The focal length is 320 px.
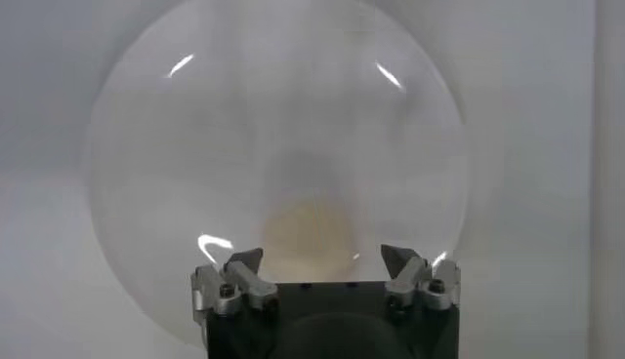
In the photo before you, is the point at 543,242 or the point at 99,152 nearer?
the point at 99,152

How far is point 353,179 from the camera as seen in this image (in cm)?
29.6

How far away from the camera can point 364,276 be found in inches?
11.63

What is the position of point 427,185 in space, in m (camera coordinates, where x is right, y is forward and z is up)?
(0.104, 0.296, 0.000)

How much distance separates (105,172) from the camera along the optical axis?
0.838 feet

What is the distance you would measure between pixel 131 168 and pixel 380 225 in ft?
0.72

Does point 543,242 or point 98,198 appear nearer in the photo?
point 98,198

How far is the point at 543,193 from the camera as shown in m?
0.32

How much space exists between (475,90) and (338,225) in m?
0.19

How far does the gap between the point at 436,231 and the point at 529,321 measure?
0.462 ft

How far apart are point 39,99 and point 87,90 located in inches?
1.55

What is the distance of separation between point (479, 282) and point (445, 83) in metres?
0.20

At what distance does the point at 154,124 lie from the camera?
26.8 cm

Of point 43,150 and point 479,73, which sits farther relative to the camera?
point 479,73

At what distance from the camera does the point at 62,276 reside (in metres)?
0.27

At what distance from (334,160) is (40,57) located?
10.52 inches

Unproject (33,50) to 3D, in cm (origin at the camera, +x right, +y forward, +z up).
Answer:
(-23.9, 27.1, 11.5)

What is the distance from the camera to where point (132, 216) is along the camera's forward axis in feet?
0.87

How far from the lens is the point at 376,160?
29.6 cm

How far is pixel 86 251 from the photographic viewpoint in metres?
0.28

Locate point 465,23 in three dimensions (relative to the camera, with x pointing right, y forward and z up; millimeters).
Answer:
(145, 307, 156)
